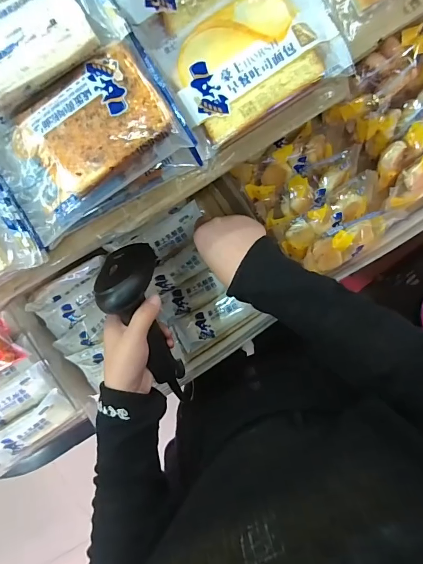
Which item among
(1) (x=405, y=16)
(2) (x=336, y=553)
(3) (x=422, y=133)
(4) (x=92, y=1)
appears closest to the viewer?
(2) (x=336, y=553)

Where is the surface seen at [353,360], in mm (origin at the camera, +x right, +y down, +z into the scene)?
(135, 75, 339)

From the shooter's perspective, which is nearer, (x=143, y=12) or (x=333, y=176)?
(x=143, y=12)

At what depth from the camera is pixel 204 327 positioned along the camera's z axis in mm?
480

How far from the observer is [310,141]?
0.435 meters

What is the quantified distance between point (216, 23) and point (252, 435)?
372 millimetres

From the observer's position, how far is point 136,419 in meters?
0.345

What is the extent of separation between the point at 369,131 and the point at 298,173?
0.090m

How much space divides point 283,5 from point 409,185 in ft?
0.799

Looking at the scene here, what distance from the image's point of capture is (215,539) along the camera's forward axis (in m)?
0.228

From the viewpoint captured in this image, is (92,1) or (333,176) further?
(333,176)

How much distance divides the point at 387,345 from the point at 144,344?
22.9cm

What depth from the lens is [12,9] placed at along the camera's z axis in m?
0.268

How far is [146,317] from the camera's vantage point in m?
0.362

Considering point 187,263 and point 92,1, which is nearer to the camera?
point 92,1

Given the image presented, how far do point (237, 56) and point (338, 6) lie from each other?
0.333ft

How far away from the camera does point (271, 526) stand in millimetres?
218

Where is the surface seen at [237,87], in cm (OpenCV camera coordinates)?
(2.1, -15.6, 30.1)

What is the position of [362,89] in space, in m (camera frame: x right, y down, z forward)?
(0.175, -0.222, 0.432)

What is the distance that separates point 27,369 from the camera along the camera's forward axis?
1.433 ft

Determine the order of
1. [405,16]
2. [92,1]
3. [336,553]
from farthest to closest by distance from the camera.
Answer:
[405,16] → [92,1] → [336,553]

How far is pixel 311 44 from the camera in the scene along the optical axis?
29.6 cm

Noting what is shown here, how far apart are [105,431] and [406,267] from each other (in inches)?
27.98
